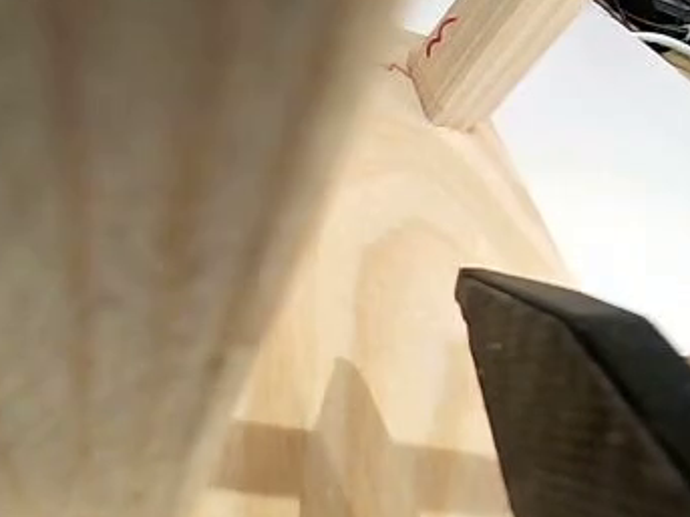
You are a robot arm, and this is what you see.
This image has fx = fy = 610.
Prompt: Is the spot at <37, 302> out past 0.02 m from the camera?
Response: yep

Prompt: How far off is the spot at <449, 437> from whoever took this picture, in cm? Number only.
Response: 12.4

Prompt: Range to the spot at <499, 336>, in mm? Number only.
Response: 87

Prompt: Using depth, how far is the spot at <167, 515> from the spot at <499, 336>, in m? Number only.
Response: 0.049

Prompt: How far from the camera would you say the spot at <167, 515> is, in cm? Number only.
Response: 7.0

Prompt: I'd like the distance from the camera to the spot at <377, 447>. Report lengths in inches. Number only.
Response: 4.5

